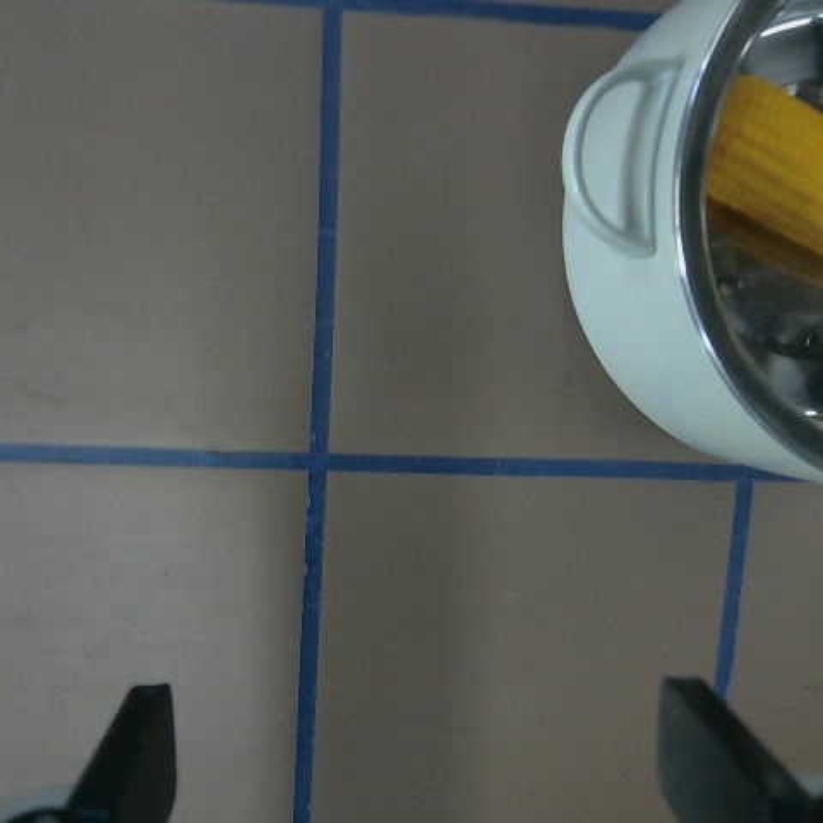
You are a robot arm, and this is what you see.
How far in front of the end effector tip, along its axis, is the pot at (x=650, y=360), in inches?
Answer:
7.3 inches
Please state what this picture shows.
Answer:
The picture shows a white pot holding a yellow object on a surface marked with a grid of blue tape, with two dark gripper fingers visible along the bottom edge.
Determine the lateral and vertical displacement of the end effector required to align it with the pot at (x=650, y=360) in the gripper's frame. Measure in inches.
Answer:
4.6 inches to the right, 2.4 inches up
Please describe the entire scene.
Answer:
A brownish-grey surface is divided into rectangular sections by strips of blue tape. A white pot with a metal rim stands at the upper right, partly out of view, and contains a ridged yellow object. The dark fingers of a gripper are visible at the lower left and lower right.
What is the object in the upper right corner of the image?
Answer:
It is a white pot with a shiny metal rim and a side handle.
